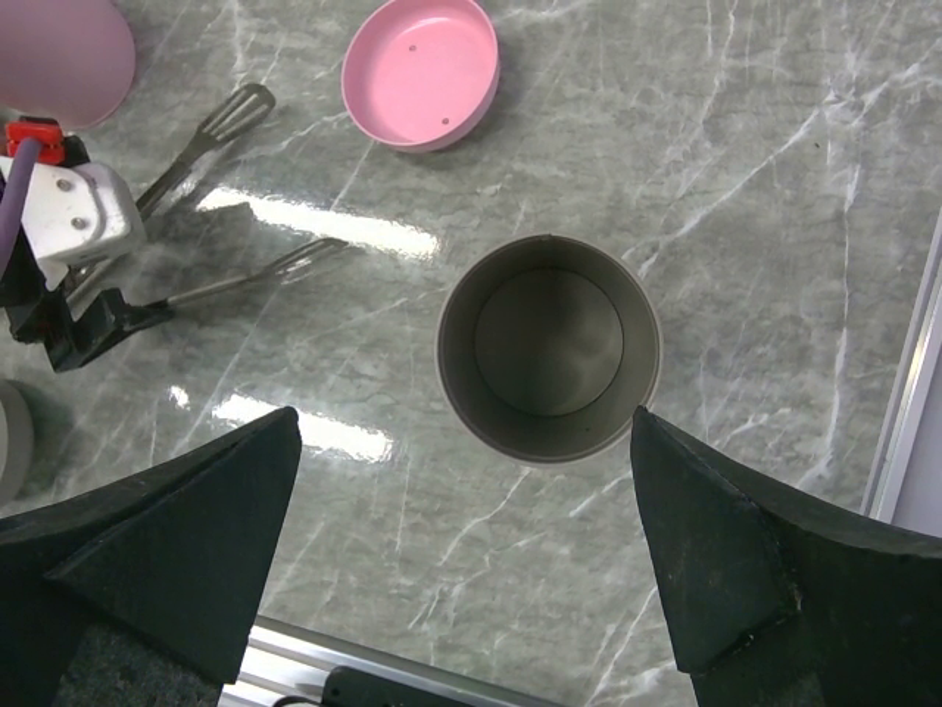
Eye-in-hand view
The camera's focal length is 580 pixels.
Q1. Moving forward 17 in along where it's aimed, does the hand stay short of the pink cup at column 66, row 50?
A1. no

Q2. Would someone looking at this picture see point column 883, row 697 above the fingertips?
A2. No.

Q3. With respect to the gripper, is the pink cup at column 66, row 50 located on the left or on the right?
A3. Left, judging by the image.

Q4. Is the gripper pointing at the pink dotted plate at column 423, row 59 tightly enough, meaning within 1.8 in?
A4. no

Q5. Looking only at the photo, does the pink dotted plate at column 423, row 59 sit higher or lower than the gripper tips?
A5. In the photo, the pink dotted plate at column 423, row 59 appears higher than the gripper tips.

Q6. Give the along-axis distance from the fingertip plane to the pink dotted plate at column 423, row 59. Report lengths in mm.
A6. Close to 339 mm.

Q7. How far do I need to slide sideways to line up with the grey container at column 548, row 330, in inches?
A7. Roughly 2.0 in right.

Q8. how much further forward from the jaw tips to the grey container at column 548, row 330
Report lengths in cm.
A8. 19.1 cm in the pointing direction.

